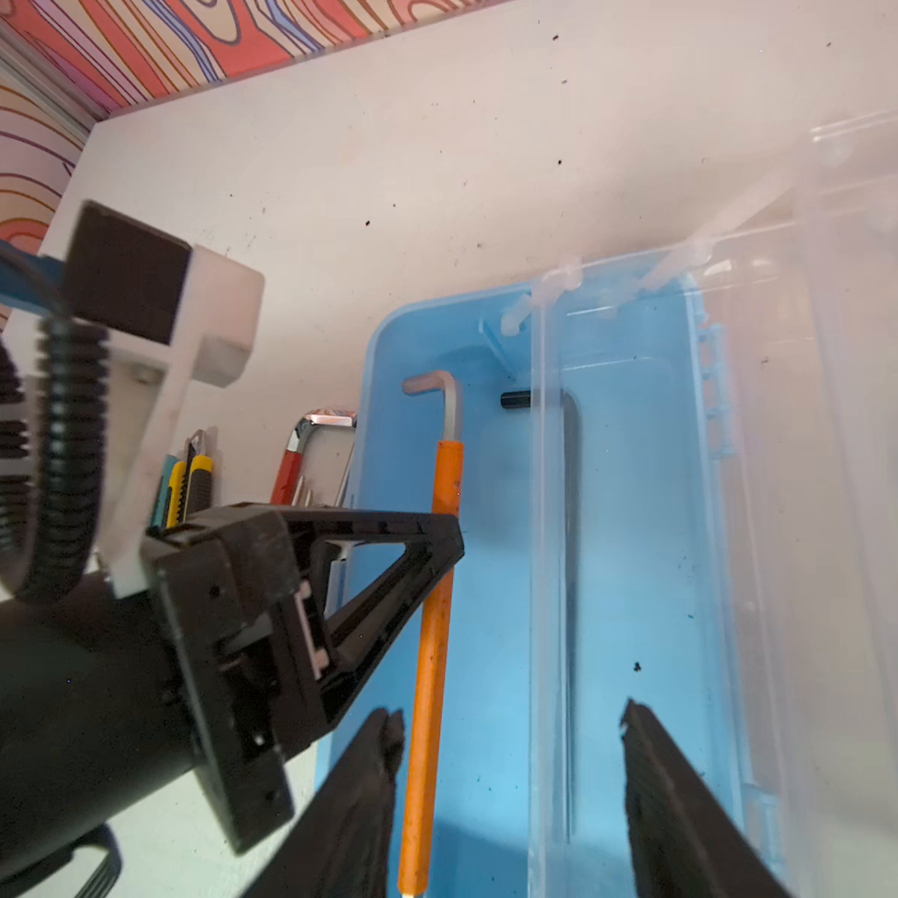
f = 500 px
[request] On the screen, to get to the red-sleeved hex key at pixel (293,466), which vertical direction does the orange-sleeved hex key at pixel (432,668) need to take?
a. down
b. up
[reply] b
[request] Toward which side of the frame must the red-sleeved hex key at pixel (293,466) be moved to get to the black hex key at pixel (570,592)? Choose left or right.
a. right
b. left
[reply] a
[request] Right or left — which way should the gripper go to back away from the orange-sleeved hex key at pixel (432,668)?
a. left
b. right
[reply] b
